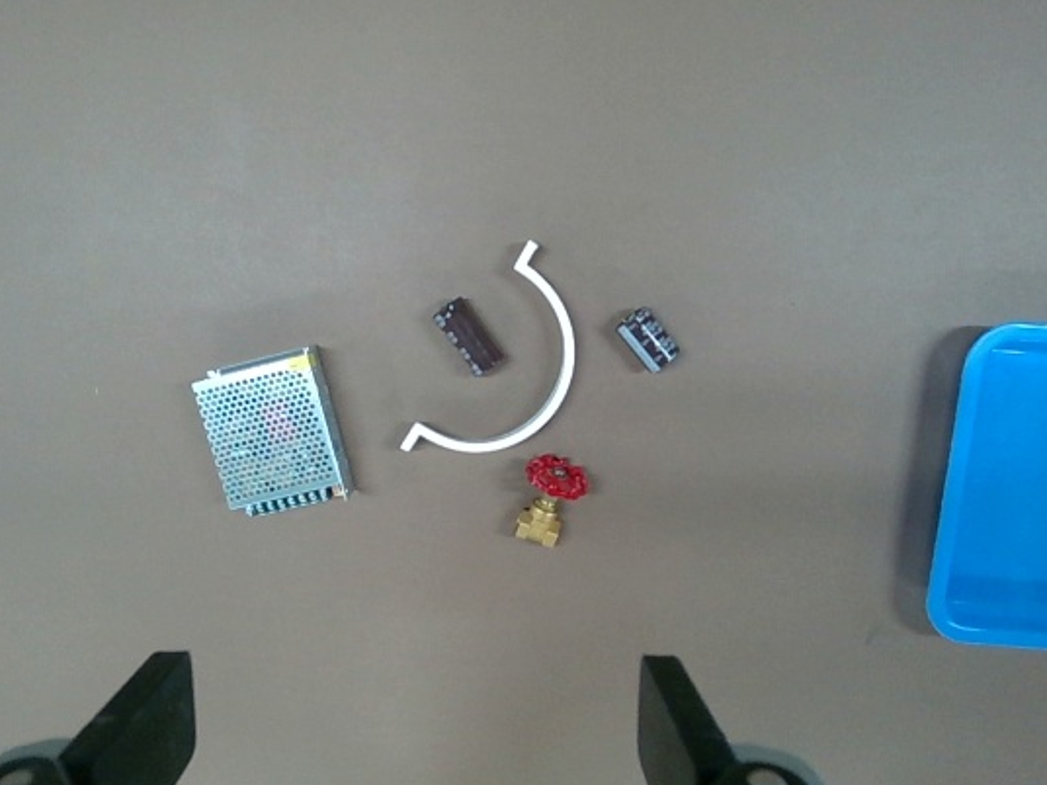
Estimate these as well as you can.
Hey, how wide's the perforated metal box in mm? Return JSON.
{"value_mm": 106}

Estimate how far the perforated metal box at pixel (268, 413) lies from the white curved strip at pixel (524, 270) in the physical scene. Report lengths in mm. Return JSON.
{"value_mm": 236}

Find the distance between the white curved strip and the camera. Report lengths in mm. Return JSON.
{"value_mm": 598}

